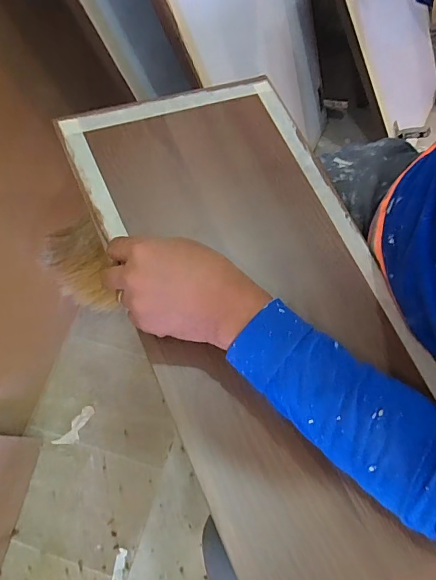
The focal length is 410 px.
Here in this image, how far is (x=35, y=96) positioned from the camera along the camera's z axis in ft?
2.404

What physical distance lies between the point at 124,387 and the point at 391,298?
0.627 meters

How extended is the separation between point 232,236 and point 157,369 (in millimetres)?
160

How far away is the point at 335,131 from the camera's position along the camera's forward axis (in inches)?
40.43

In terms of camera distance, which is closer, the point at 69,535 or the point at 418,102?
the point at 69,535

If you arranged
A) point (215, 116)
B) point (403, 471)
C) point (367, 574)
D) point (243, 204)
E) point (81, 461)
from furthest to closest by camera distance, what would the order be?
1. point (81, 461)
2. point (215, 116)
3. point (243, 204)
4. point (367, 574)
5. point (403, 471)

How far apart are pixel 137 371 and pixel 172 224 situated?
20.71 inches

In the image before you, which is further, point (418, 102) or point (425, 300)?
point (418, 102)

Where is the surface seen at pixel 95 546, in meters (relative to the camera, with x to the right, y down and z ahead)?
(-0.228, 0.490, 0.784)

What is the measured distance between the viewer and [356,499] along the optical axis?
0.349 metres

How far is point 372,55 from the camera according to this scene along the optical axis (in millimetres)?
788

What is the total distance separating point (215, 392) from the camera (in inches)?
15.00

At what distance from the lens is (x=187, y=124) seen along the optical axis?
1.655 ft

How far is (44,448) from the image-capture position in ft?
2.790

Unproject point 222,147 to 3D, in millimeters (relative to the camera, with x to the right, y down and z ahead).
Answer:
(10, -165, 494)

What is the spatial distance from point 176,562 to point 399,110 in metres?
1.032

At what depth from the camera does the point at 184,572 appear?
0.740m

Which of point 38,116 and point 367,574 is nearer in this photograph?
point 367,574

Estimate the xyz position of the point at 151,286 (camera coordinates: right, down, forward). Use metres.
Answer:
(-0.050, -0.002, 0.334)

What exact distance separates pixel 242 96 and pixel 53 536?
836 millimetres

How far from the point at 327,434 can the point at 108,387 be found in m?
0.658

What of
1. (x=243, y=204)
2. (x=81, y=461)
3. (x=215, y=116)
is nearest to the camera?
(x=243, y=204)

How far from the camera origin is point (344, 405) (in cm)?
30.8
